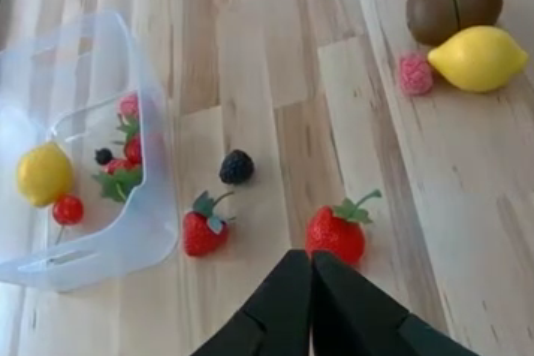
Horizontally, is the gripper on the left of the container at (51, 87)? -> Nope.
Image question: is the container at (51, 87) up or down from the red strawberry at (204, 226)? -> up
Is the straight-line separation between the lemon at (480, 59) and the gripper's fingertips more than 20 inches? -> Nope.
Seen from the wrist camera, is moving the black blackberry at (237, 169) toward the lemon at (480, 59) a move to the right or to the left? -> right
